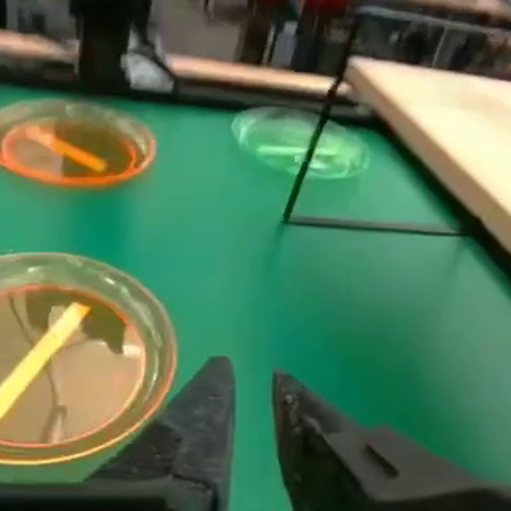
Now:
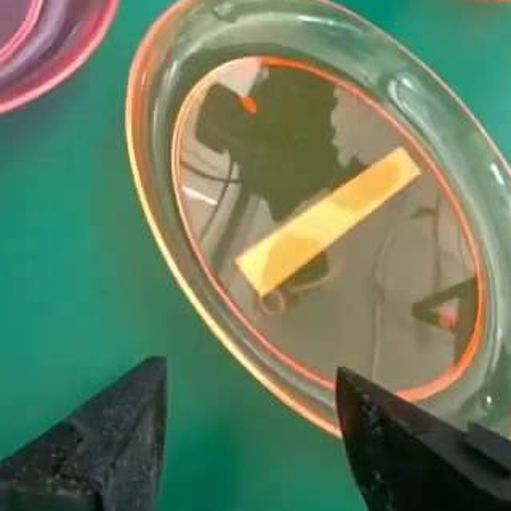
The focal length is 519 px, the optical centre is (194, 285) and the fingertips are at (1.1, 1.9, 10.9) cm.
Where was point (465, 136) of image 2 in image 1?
[102, 280]
